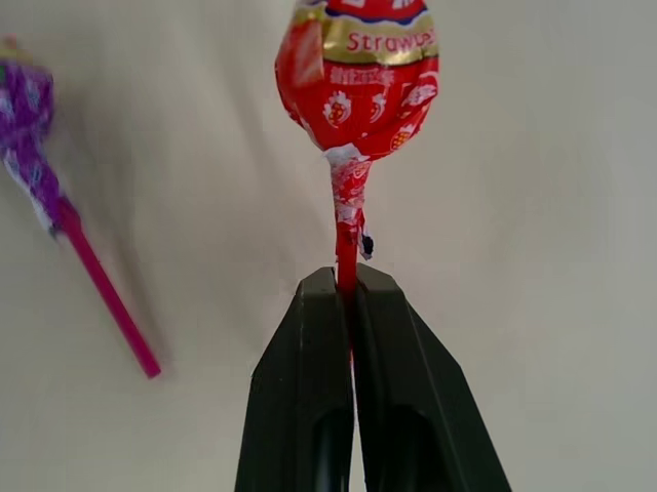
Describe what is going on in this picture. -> A dark gripper is holding a red-wrapped lollipop by its red stick. Another lollipop with a purple wrapper and a pinkish-red stick lies off to the left. The surface behind them is plain and pale.
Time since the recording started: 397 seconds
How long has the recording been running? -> The recording has been running for 397 seconds.
From the camera, how far is the red lollipop at [358, 72] in centimeters? Round it. -> 7 centimeters.
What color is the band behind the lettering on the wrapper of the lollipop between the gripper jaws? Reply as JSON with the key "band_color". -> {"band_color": "gold"}
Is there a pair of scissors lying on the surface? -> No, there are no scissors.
